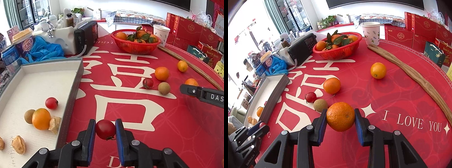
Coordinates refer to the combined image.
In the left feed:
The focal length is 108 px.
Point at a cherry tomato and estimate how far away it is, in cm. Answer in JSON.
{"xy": [105, 129], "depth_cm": 10.5}
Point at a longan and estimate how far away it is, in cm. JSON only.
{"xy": [29, 116], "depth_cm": 15.0}
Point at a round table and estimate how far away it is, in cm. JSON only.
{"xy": [184, 142], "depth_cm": 13.2}
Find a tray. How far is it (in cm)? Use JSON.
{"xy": [70, 98], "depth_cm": 17.2}
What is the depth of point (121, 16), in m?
1.18
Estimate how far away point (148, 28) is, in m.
1.13
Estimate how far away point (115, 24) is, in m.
1.31
